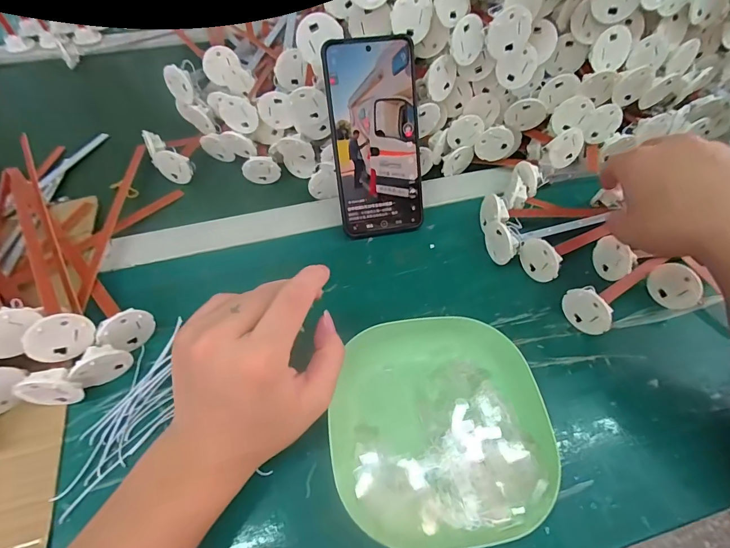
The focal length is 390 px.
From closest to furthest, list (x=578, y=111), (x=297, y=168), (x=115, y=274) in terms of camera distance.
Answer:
(x=115, y=274), (x=578, y=111), (x=297, y=168)

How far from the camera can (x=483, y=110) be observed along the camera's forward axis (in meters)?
0.400

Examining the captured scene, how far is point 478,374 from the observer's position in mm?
294

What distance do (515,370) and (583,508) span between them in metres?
0.094

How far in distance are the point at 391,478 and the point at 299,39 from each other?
0.340m

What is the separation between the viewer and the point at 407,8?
0.313 meters

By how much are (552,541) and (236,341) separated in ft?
0.757

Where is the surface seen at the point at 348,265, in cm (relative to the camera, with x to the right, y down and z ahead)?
(-1.5, -0.7, 35.4)

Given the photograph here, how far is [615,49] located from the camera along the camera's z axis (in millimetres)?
352

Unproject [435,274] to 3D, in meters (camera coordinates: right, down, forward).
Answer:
(0.064, 0.000, 0.351)

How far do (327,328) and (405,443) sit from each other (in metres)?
0.098

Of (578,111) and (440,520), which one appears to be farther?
(578,111)

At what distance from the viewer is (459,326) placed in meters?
0.302

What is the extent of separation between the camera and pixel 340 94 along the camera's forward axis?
325mm

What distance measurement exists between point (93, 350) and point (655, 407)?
0.409 metres

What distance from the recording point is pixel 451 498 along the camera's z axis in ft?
0.804

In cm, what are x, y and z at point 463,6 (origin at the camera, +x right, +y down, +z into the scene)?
(8.4, -23.0, 33.2)

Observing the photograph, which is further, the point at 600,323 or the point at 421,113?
the point at 421,113

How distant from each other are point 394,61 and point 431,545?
0.351 metres

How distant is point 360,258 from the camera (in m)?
0.359

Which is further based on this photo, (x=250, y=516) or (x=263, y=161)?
(x=263, y=161)

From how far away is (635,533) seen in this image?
0.246m

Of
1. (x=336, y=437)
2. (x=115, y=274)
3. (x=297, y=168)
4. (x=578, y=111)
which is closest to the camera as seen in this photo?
(x=336, y=437)
